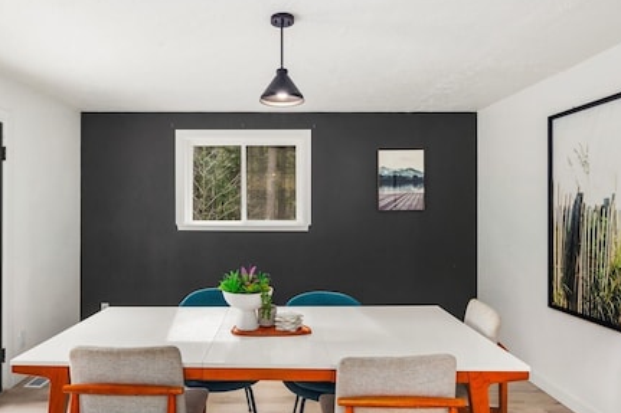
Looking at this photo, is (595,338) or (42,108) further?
(42,108)

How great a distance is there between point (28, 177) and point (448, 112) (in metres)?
3.78

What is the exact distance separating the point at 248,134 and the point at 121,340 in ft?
9.81

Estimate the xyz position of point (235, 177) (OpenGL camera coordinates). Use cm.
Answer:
(-74, 28, -503)

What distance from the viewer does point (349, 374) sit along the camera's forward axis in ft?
5.91

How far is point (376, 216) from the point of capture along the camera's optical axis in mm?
5011

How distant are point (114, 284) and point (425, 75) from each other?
131 inches

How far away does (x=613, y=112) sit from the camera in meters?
3.18

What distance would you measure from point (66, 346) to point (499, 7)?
254 centimetres

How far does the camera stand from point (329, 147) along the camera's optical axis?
4.98m

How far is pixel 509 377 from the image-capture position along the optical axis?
6.46 feet

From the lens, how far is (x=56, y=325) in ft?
14.0

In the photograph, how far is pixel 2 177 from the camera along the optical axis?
11.5ft

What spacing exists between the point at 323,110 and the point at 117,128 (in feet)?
6.50

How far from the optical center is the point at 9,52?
307 centimetres

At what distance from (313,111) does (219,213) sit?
1334mm

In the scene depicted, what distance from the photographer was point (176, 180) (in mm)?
4864

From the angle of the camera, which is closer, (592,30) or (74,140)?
(592,30)

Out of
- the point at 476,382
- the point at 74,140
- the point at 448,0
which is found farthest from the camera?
the point at 74,140

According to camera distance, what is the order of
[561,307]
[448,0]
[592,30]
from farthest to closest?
1. [561,307]
2. [592,30]
3. [448,0]

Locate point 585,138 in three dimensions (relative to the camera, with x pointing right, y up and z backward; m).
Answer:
(1.72, 0.42, -3.42)

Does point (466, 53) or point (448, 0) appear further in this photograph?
point (466, 53)

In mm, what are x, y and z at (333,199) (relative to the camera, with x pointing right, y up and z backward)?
(212, 62, -4970)
